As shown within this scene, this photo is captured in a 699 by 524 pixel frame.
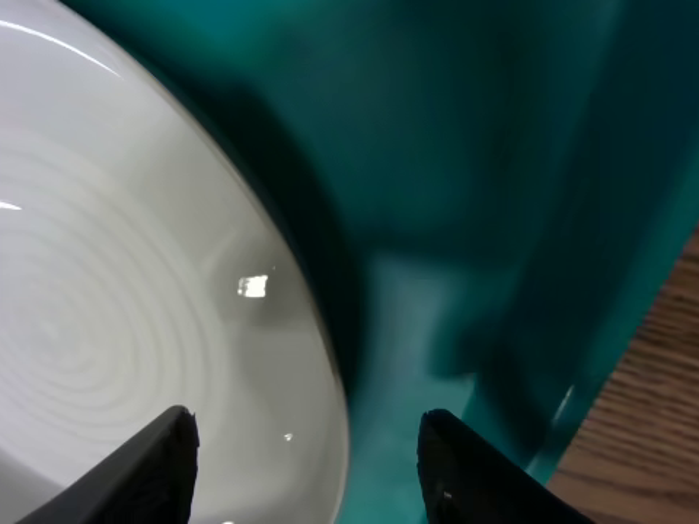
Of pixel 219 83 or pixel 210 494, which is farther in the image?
pixel 210 494

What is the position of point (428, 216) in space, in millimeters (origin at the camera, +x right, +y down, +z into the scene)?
(15, -9, 95)

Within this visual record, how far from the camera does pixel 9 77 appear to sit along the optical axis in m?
0.10

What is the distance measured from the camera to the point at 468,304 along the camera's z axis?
0.10m

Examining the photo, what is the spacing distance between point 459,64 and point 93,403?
140 mm

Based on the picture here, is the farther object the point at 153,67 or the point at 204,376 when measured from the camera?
the point at 204,376

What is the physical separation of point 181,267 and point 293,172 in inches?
1.50

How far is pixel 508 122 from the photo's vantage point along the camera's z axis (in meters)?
0.09

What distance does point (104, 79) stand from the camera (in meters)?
0.10

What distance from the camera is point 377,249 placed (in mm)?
101

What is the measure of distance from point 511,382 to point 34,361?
0.454ft

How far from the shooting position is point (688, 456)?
0.357 ft

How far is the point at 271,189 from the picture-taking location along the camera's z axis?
101mm

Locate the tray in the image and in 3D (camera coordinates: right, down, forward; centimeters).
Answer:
(427,313), at (1.7, 1.1, 10.5)

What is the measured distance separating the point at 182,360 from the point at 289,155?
0.07 metres

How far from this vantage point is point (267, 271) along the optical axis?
107mm

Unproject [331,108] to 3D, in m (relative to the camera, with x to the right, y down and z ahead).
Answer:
(-0.004, -0.030, 0.091)
